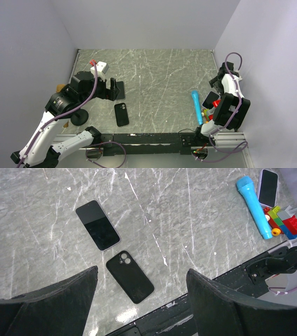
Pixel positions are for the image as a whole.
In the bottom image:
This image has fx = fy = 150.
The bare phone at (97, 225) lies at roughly 44.4 centimetres from the camera.
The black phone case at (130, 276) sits 30.2 centimetres from the gripper's fingertips.
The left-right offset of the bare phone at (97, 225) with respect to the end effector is 14.4 centimetres left.
